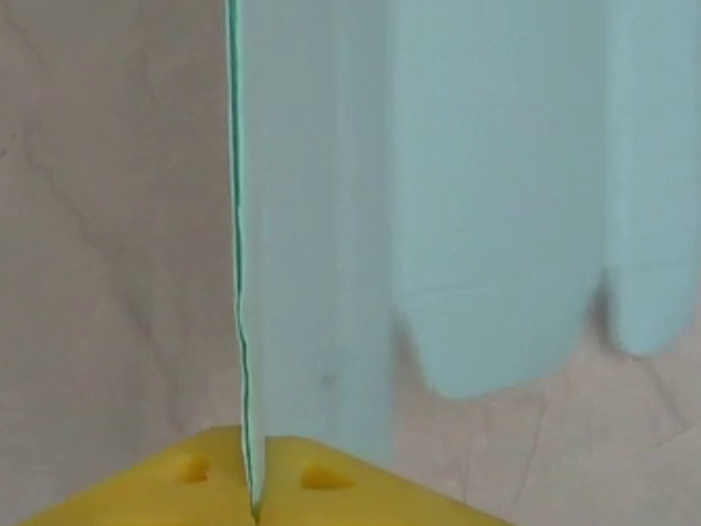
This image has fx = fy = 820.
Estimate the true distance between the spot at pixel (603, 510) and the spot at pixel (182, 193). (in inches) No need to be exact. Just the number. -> 8
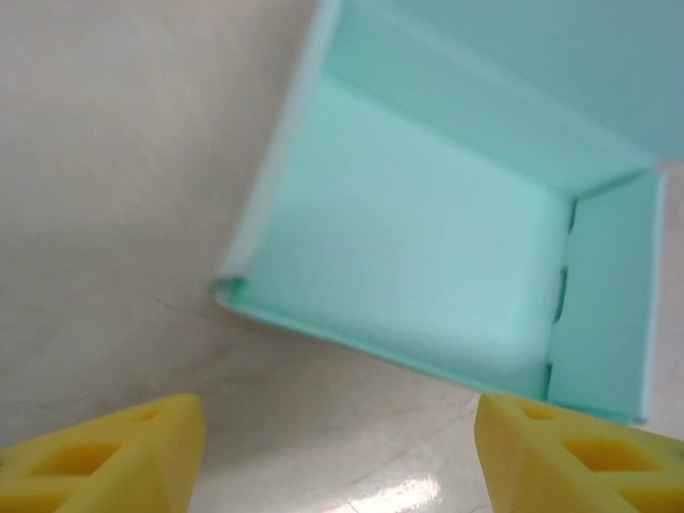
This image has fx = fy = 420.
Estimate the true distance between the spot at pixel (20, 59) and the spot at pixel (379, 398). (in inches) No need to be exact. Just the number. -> 7
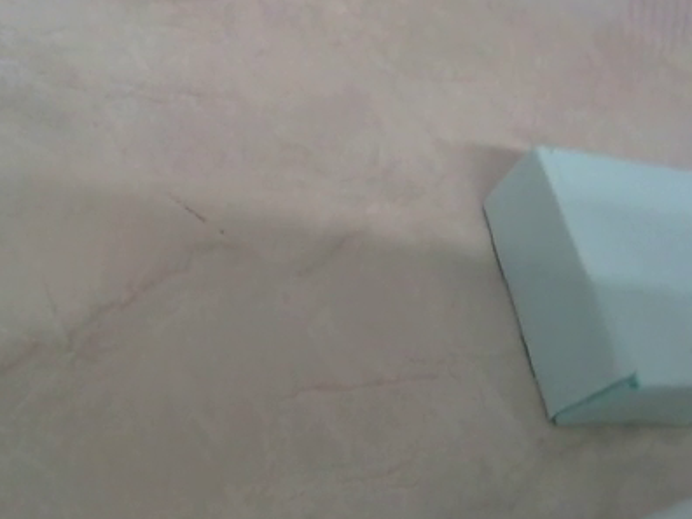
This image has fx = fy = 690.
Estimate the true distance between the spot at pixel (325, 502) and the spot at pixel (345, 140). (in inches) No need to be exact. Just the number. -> 6
